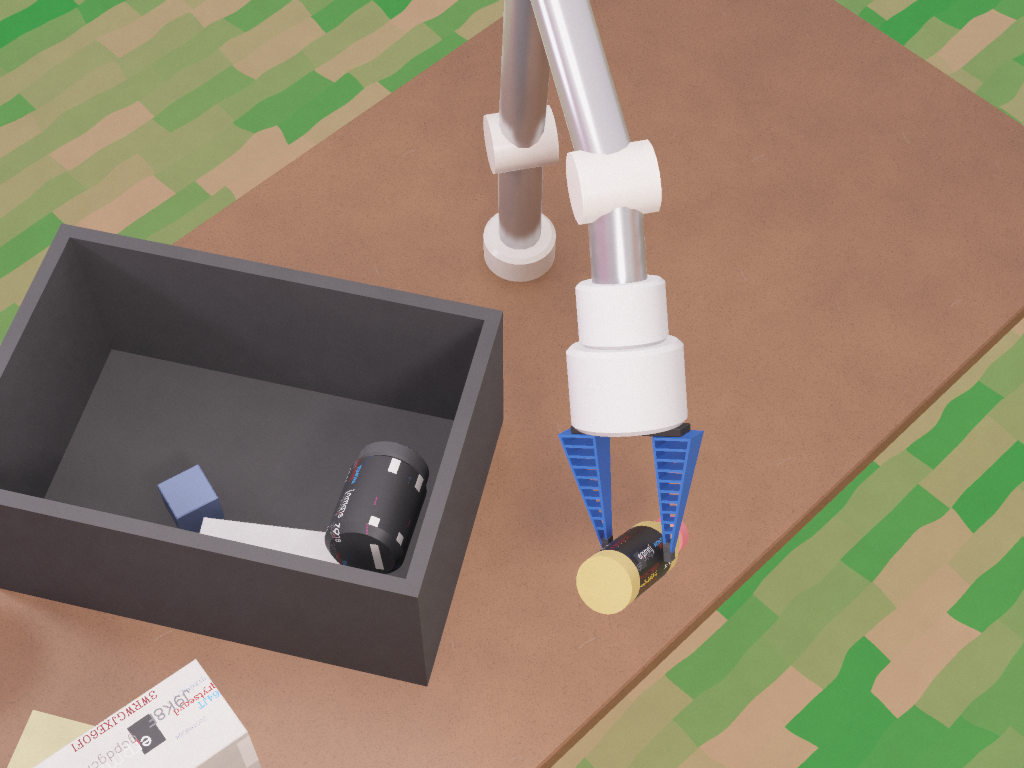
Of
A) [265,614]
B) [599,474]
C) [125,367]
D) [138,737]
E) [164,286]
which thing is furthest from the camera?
[125,367]

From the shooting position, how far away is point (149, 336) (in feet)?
4.668

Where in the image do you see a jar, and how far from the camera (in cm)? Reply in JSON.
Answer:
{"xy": [378, 508], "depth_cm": 123.7}

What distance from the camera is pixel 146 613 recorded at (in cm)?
129.9

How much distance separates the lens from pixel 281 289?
51.47 inches

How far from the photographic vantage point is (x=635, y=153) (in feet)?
3.618

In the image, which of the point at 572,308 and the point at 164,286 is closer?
the point at 164,286

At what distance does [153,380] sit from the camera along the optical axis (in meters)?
1.440

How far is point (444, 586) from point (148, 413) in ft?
1.119

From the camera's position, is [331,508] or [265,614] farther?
[331,508]

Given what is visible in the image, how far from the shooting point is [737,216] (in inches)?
60.96

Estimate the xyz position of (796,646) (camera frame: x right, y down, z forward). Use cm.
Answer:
(38.6, 35.6, 215.3)

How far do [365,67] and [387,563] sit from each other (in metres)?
1.638

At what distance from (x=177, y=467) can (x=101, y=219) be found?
1.257 metres

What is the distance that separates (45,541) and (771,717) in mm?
1169

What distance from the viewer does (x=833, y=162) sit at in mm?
1586

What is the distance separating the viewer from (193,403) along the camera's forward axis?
142.7cm

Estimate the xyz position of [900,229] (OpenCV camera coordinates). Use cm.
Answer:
(37.7, -15.0, 154.0)
